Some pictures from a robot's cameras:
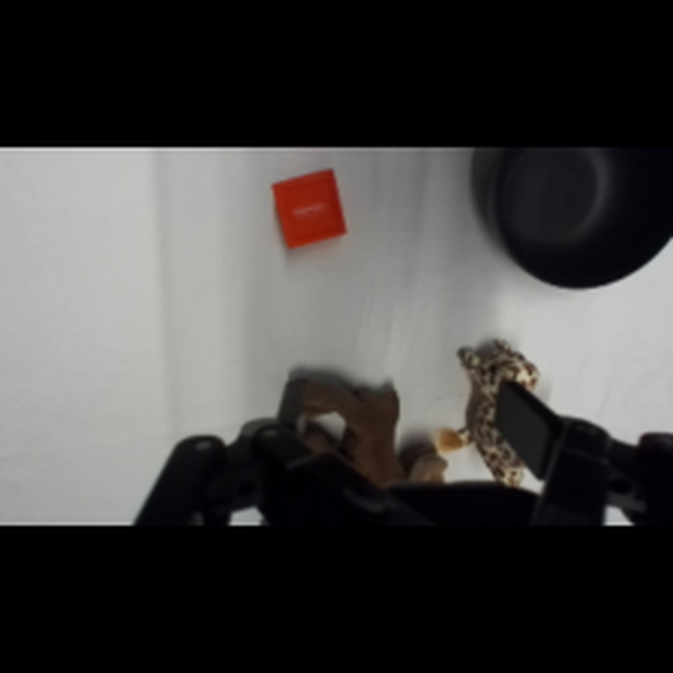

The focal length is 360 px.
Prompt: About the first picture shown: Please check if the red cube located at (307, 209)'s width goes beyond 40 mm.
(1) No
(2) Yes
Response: 2

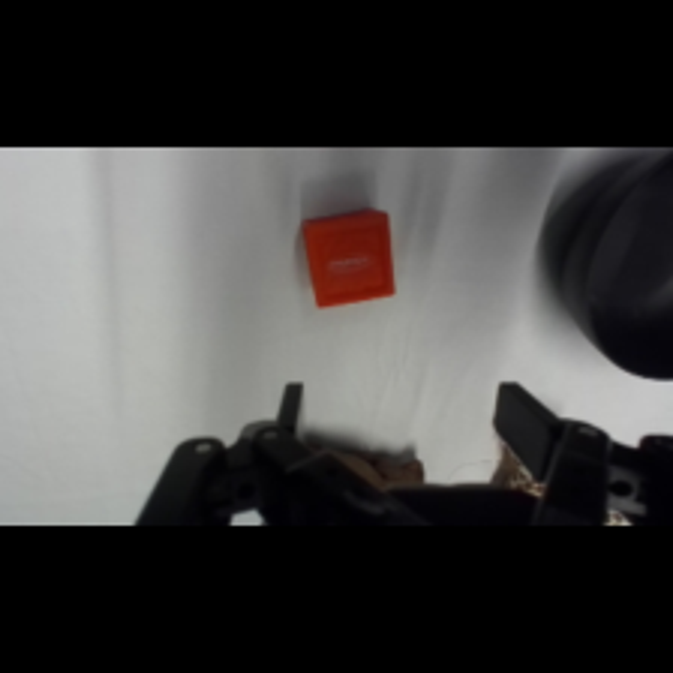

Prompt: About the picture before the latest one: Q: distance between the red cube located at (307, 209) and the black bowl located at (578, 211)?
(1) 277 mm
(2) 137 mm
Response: 1

